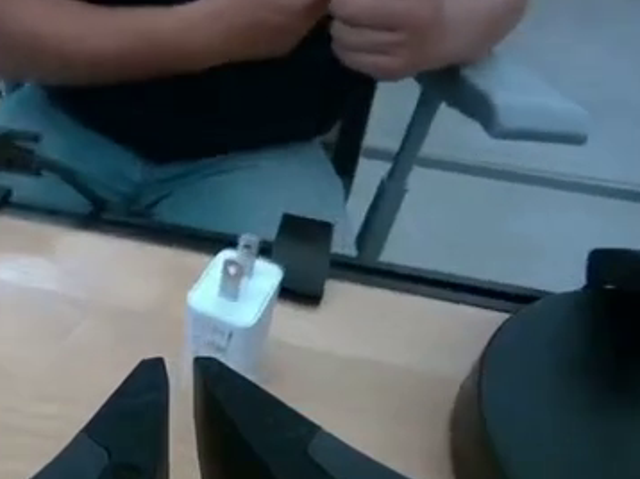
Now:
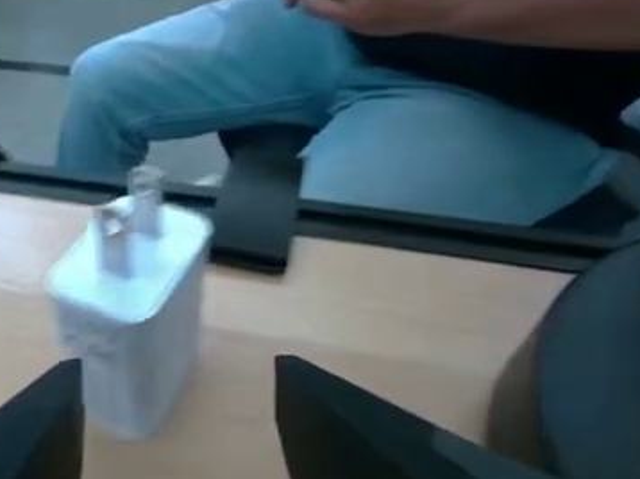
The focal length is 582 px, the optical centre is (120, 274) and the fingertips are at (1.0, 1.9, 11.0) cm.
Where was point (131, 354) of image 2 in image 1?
[235, 347]
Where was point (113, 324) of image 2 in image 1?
[229, 328]
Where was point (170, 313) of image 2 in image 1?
[260, 324]
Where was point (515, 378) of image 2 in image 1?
[468, 379]
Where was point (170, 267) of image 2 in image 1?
[259, 296]
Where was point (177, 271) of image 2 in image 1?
[264, 298]
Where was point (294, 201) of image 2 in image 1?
[327, 254]
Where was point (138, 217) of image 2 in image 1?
[245, 265]
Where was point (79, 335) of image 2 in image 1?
[203, 335]
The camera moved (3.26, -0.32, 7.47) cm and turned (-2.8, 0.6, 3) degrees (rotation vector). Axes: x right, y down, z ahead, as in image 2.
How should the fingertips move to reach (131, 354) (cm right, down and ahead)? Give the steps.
Same point in image 1: (235, 347)
Lens distortion: small
Without the rotation = (235, 347) rotated by (2.8, -0.6, -3) degrees = (231, 312)
Shift in x = 231 - 131 = 100 px
Pixels from centre = 231 - 120 = 111 px
Depth = (focal length · move right - pixels from centre · move ahead) / shift = (582 · 3.26 - 111 · 7.47) / 100 = (1897.32 - 829.17) / 100 = 1068.15 / 100 = 10.7 cm
Right of the camera = (x - centre x) · depth / focal length = (131 - 120) · 10.7 / 582 = 0.2 cm
Down from the camera = (y - centre y) · depth / focal length = (354 - 274) · 10.7 / 582 = 1.5 cm
Offset = (right, down, depth) - fingertips = (0.2, 1.5, 10.7) - (1.0, 1.9, 11.0) = (-0.8, -0.4, -0.3) cm
Is that point where the fingertips would close? yes
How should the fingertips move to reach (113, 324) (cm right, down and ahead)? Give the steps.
Same point in image 1: (229, 328)
Lens distortion: small
Without the rotation = (229, 328) rotated by (2.8, -0.6, -3) degrees = (224, 294)
Shift in x = 224 - 113 = 111 px
Pixels from centre = 224 - 120 = 104 px
Depth = (focal length · move right - pixels from centre · move ahead) / shift = (582 · 3.26 - 104 · 7.47) / 111 = (1897.32 - 776.88) / 111 = 1120.44 / 111 = 10.1 cm
Right of the camera = (x - centre x) · depth / focal length = (113 - 120) · 10.1 / 582 = -0.1 cm
Down from the camera = (y - centre y) · depth / focal length = (324 - 274) · 10.1 / 582 = 0.9 cm
Offset = (right, down, depth) - fingertips = (-0.1, 0.9, 10.1) - (1.0, 1.9, 11.0) = (-1.1, -1.0, -0.9) cm
Is that point where the fingertips would close? maybe
